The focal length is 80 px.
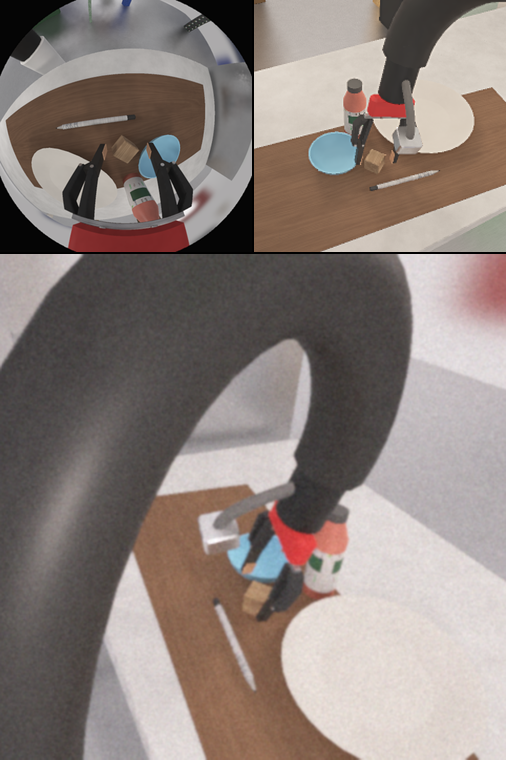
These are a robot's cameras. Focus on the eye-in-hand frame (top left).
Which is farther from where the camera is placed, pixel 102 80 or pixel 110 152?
pixel 110 152

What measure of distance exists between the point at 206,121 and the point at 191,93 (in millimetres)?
162

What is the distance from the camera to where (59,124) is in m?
0.12

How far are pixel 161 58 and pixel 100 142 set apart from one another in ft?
0.75

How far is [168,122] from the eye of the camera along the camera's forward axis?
0.17 m

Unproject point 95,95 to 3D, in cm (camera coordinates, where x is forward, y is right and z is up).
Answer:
(12.9, -5.2, 5.1)

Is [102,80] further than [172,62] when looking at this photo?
No

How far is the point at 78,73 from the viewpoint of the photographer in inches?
4.43

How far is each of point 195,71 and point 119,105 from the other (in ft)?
0.94

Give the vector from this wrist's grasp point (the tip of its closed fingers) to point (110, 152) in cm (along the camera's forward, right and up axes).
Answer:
(2.5, -3.1, -1.8)

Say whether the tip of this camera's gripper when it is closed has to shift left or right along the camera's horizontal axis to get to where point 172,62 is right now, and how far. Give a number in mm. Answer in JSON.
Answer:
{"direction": "right", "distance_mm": 118}

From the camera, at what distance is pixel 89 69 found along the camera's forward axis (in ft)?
0.38

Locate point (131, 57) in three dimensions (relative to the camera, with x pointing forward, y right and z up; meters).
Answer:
(0.127, 0.011, 0.135)

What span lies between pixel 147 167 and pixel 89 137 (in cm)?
14.0

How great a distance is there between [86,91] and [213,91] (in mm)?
548

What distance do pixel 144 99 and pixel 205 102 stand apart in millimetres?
278

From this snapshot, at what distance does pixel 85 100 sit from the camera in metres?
0.13

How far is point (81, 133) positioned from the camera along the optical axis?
0.14 meters

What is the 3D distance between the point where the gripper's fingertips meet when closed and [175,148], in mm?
120

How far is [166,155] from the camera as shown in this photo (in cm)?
18.2

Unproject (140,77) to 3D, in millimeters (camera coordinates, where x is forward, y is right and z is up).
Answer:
(139, 28, 91)

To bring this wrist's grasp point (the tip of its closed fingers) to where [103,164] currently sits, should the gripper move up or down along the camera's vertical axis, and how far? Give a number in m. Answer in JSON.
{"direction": "down", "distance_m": 0.047}

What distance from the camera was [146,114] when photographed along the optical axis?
15.7 cm

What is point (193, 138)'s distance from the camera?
0.705ft

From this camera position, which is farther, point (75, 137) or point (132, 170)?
point (132, 170)
